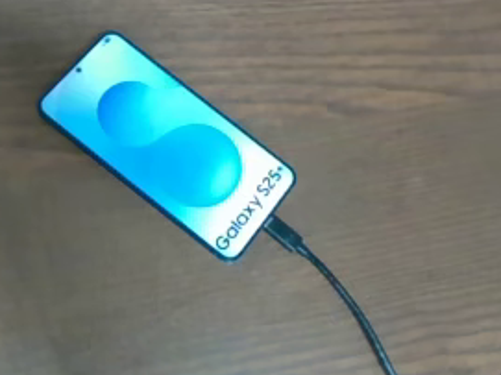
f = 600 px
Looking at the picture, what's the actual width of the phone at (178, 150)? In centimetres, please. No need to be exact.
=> 7 cm
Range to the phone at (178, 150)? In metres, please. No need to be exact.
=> 0.38 m
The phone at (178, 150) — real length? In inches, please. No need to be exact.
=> 6 in
